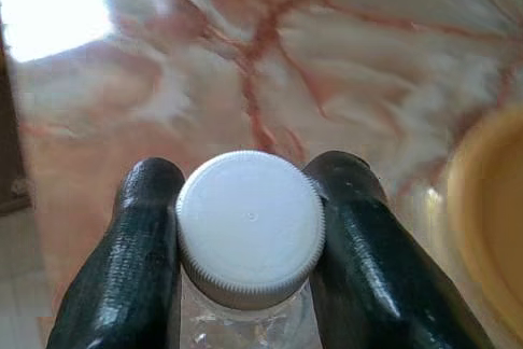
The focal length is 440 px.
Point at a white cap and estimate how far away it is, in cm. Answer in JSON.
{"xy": [248, 209], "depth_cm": 8.1}
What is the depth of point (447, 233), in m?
0.166
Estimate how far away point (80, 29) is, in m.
0.303
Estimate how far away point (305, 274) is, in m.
0.075
